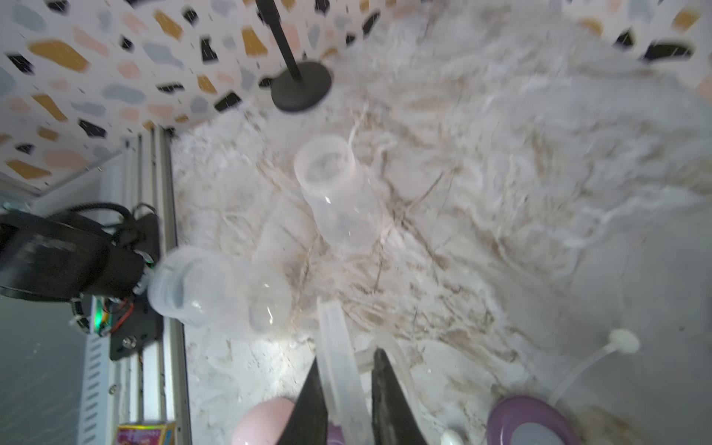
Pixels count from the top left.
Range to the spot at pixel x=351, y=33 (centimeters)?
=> I'd say 54.6 centimeters.
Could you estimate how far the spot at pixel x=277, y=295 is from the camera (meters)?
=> Depth: 0.318 meters.
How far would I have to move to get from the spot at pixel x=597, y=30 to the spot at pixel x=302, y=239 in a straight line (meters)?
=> approx 0.547 meters
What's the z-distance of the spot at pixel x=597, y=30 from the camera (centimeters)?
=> The depth is 39.0 centimeters.
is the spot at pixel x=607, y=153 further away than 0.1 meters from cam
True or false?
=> true
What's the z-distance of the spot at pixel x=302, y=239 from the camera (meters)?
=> Around 0.343 meters.
